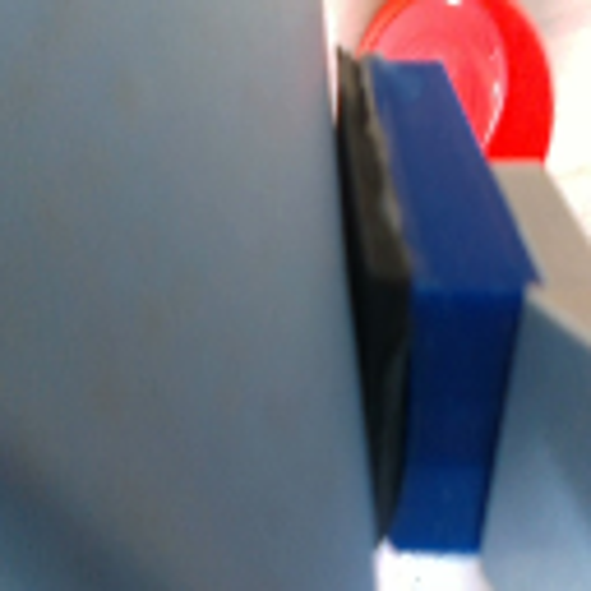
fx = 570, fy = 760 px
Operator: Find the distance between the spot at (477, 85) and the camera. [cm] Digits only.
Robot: 32.8
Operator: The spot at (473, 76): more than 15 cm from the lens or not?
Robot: Yes
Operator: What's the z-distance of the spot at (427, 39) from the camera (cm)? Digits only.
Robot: 31.6
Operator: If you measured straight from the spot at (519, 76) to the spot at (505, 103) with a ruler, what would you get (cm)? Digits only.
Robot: 1.3
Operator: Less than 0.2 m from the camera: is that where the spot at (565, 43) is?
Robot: No
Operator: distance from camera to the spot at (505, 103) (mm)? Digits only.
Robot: 331
